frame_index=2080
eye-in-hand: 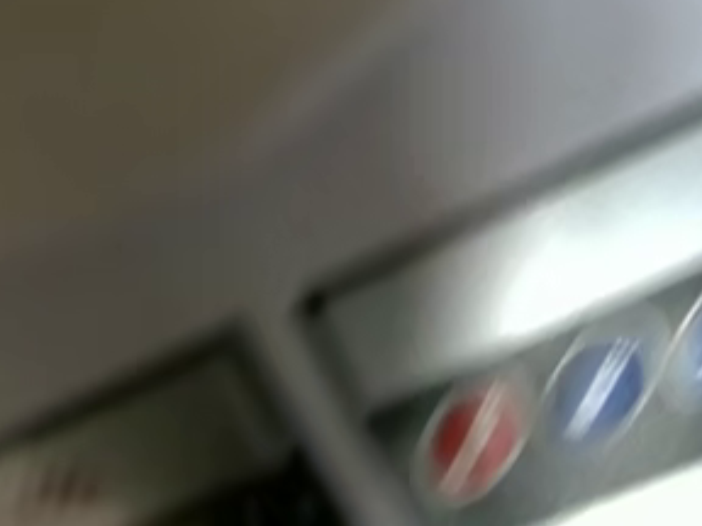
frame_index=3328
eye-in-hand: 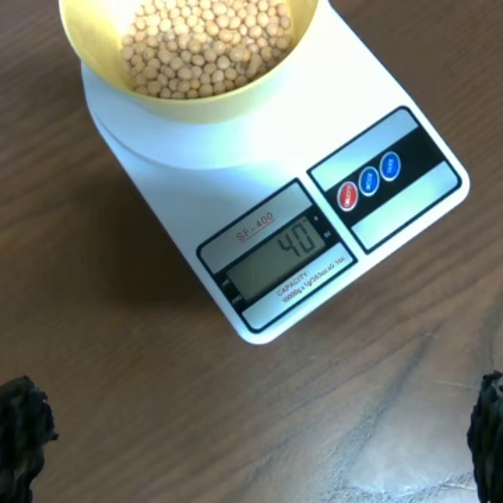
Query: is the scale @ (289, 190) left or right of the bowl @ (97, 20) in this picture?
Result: right
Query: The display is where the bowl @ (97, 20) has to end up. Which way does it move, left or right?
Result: right
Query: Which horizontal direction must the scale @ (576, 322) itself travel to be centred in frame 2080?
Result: left
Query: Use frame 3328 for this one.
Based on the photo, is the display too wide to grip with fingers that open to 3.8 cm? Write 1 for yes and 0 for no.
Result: 0
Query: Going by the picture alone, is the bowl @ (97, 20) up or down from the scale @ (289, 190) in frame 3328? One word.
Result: up
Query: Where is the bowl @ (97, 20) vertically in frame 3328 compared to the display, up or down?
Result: up
